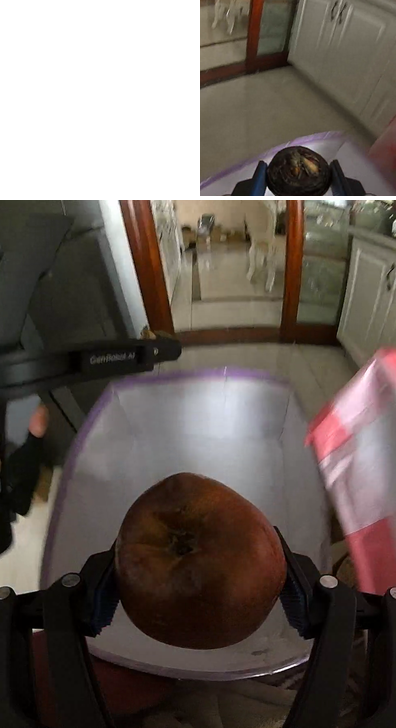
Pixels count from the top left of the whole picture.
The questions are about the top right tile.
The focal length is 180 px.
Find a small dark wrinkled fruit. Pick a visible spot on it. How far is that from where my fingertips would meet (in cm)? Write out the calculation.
Where the fingertips would meet: pixel (299, 168), depth ≈ 13.1 cm
Small dark wrinkled fruit: pixel (298, 179), depth ≈ 9.9 cm
Ahead = object depth - fingertip depth = 9.9 - 13.1 = -3.2 cm
Right of the fingertips ≈ 0.0 cm
Down from the fingertips ≈ -0.1 cm
Distance = sqrt(ahead^2 + right^2 + down^2) = sqrt((-3.2)^2 + 0.0^2 + (-0.1)^2) = 3.2 cm
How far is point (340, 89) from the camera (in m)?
1.064
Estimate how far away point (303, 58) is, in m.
1.244
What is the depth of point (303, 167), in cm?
10.4
